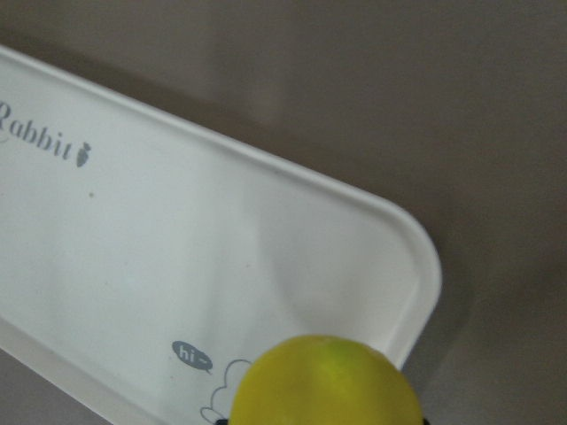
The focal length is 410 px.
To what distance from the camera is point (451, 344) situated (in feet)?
0.600

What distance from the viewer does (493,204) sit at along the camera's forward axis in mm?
158

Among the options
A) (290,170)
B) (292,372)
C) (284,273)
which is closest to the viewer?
(292,372)

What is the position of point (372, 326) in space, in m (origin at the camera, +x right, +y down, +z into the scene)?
(0.041, 0.054, 0.193)

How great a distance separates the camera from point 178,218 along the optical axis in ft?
0.712

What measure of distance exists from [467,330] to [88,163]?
211 millimetres

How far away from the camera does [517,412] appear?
0.181 metres

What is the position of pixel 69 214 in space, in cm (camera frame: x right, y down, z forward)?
(-13.0, 0.2, 24.8)

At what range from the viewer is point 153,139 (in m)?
0.207

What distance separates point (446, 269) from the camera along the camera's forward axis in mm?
172

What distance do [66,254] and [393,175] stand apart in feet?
0.687

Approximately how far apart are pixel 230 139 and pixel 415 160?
0.271 feet

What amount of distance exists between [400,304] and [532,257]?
0.056m

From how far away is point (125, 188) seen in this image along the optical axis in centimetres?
22.5

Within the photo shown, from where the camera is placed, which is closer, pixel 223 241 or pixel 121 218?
pixel 223 241

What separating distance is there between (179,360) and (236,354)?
0.044 metres

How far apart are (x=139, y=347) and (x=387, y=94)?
214mm

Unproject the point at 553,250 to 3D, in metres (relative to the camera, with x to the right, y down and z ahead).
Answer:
(0.102, 0.015, 0.155)

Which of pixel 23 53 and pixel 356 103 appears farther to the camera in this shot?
pixel 23 53

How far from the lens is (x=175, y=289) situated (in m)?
0.234

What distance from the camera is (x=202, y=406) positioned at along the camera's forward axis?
25.7cm

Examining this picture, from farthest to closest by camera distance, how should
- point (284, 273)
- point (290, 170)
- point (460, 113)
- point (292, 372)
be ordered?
1. point (284, 273)
2. point (290, 170)
3. point (460, 113)
4. point (292, 372)

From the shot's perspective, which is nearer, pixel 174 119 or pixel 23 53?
pixel 174 119
